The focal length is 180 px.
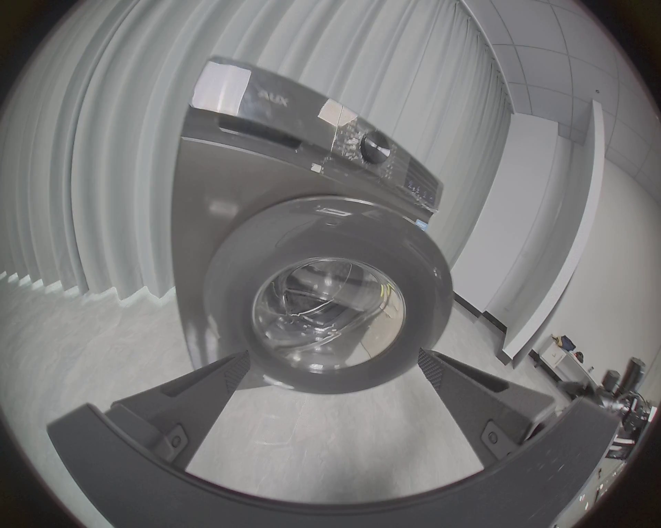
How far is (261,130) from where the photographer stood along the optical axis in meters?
0.20

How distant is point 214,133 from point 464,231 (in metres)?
2.47

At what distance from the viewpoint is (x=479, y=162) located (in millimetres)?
1335

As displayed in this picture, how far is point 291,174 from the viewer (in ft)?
0.84

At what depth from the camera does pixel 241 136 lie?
0.648 feet

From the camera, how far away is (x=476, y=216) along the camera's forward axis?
1.86m

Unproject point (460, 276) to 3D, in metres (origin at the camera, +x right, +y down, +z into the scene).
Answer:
(1.812, 0.180, 2.132)

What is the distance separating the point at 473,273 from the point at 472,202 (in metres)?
0.94

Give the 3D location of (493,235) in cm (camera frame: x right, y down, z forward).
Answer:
(206.5, -36.3, 174.5)

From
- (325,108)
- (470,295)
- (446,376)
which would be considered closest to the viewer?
(446,376)

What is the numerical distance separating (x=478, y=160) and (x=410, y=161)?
182.9cm

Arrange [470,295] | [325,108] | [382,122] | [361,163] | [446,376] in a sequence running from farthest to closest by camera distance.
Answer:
[470,295] → [382,122] → [361,163] → [325,108] → [446,376]

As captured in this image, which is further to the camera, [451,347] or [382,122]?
[451,347]

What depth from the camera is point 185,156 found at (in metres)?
0.18

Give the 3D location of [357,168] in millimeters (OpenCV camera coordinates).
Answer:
(49, -170, 295)

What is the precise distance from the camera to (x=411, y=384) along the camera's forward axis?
0.77 m

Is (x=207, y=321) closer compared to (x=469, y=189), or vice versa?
(x=207, y=321)

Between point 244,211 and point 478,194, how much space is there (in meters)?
2.43

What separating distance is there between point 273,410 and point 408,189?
79.2 cm

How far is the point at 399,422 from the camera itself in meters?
0.57

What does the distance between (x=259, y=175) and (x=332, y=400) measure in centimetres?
78.3

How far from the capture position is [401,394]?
0.71m
